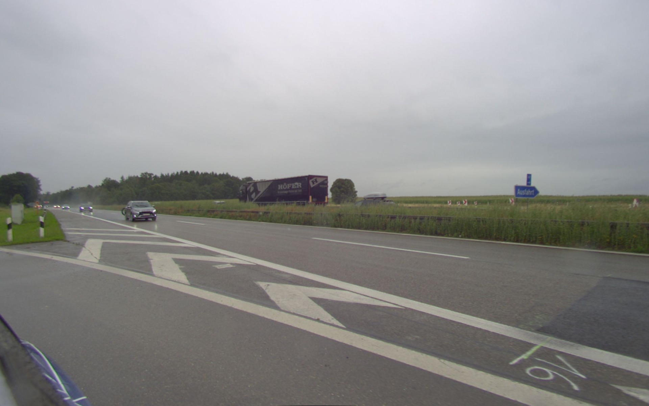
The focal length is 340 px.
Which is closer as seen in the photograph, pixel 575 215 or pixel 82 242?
pixel 575 215

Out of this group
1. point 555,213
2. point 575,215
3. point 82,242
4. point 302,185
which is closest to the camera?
point 575,215

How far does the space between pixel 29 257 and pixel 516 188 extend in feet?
92.6

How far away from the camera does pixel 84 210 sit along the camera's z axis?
68620mm

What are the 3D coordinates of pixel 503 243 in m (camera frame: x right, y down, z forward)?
(6.20, 1.37, 11.33)

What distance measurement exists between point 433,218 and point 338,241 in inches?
177

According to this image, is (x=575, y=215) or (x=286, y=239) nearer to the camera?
(x=575, y=215)

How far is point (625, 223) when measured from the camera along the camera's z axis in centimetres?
914

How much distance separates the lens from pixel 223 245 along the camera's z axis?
11426 millimetres

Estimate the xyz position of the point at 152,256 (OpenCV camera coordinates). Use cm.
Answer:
(-462, 147, 933)

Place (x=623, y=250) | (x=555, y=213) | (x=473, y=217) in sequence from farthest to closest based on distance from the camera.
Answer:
(x=473, y=217)
(x=555, y=213)
(x=623, y=250)

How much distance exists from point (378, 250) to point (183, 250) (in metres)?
5.99

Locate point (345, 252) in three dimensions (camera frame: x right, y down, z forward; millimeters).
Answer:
(726, 1365, 9397)

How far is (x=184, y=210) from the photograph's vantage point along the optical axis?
131 ft

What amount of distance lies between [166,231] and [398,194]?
13571mm

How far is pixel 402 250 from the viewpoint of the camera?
372 inches

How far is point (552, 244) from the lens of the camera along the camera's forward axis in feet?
33.8

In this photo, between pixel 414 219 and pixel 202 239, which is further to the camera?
pixel 414 219

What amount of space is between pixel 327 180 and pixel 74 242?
74.2 feet

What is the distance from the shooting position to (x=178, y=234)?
15761 mm

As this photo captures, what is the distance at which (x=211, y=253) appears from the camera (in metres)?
9.69

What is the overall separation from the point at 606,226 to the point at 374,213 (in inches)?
350

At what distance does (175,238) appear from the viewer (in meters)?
14.2
